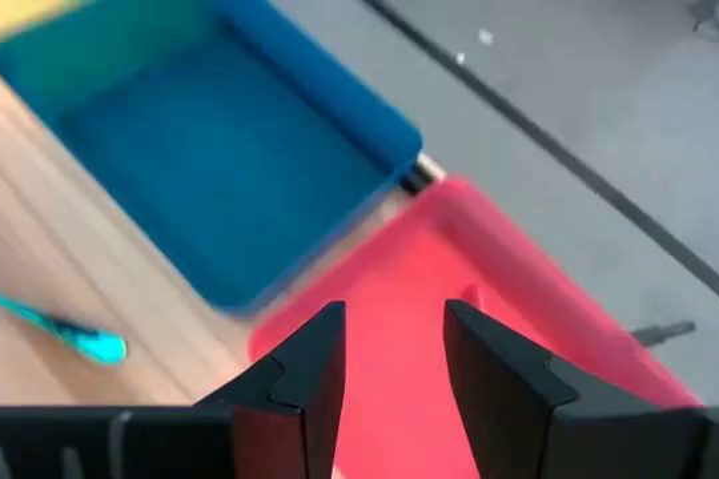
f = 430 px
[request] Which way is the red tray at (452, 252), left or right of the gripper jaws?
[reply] Right!
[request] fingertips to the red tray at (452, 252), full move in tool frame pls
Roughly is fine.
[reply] Go 6 centimetres to the right, 7 centimetres down and 22 centimetres forward.
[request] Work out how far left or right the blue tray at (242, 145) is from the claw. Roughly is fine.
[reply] Just about 11 centimetres to the left.
